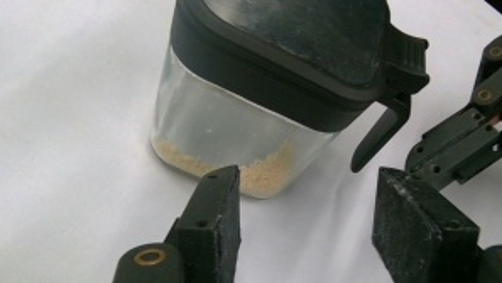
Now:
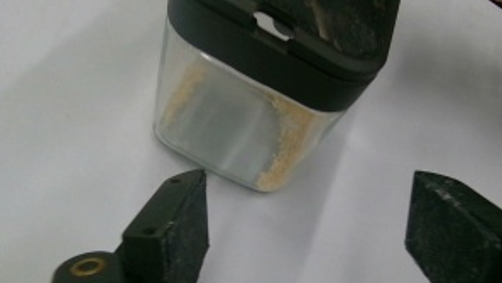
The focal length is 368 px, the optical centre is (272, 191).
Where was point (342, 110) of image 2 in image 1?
moved
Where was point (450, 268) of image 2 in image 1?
on the gripper
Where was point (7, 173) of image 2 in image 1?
[56, 99]
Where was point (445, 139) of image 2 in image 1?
hidden
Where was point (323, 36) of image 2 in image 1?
moved
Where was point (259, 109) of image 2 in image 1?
moved
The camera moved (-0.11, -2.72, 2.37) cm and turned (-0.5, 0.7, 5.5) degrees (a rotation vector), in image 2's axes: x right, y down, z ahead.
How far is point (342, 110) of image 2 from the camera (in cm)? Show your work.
Match in image 1: it moved, so can't triangulate
Depth by eye ≈ 12.5 cm
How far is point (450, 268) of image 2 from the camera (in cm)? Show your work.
Match in image 1: it moves with the camera, so can't triangulate
Depth by eye ≈ 8.6 cm
